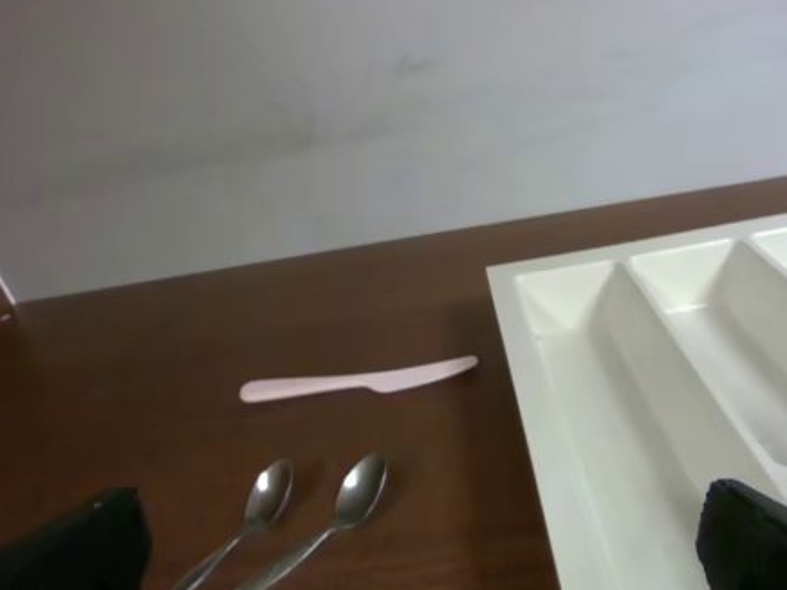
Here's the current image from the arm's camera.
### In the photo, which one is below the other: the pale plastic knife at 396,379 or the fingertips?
the fingertips

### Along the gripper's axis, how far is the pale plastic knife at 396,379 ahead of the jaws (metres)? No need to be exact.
approximately 0.28 m

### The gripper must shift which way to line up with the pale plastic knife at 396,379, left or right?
left

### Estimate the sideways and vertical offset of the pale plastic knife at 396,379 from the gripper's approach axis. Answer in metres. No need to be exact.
left 0.02 m, down 0.15 m

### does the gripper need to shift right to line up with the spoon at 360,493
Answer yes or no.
no

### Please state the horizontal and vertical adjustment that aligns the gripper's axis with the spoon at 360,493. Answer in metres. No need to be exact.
left 0.04 m, down 0.16 m

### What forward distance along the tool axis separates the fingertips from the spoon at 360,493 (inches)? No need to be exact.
approximately 7 in

